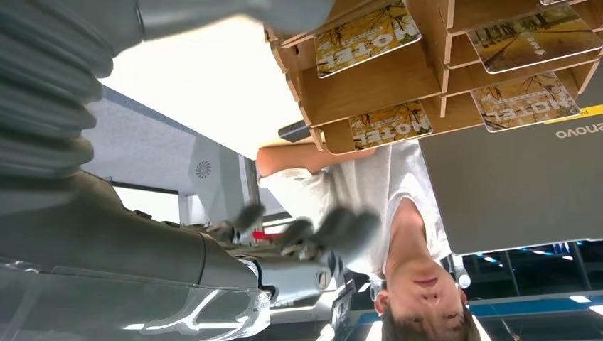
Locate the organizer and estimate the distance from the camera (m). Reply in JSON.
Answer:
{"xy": [355, 89], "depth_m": 0.224}

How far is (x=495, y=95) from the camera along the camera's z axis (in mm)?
196

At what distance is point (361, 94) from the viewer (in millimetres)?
222

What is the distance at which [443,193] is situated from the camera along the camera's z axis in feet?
1.152

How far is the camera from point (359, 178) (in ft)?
2.360

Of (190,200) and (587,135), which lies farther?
(190,200)

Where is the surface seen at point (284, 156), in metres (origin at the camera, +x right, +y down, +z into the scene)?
(-0.033, -0.036, 0.621)

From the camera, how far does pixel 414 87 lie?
0.211 meters

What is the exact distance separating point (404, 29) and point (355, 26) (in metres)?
0.030

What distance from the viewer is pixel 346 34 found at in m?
0.165

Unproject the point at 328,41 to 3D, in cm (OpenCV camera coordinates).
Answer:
(1.5, -7.3, 16.8)

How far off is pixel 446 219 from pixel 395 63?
202mm

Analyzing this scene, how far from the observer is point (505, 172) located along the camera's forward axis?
13.44 inches

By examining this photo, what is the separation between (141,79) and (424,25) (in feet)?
0.936

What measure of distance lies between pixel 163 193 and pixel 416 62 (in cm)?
316.6

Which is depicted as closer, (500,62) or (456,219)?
(500,62)

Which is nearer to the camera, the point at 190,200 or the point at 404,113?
the point at 404,113

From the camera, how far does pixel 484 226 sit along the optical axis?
0.328 metres
